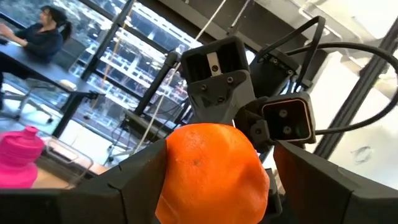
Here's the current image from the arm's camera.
Query: What's the offset between my fingertips and the orange at pixel [211, 174], per axis of my own frame (inches)?
Result: Move 0.2 inches left, 0.1 inches down and 0.7 inches back.
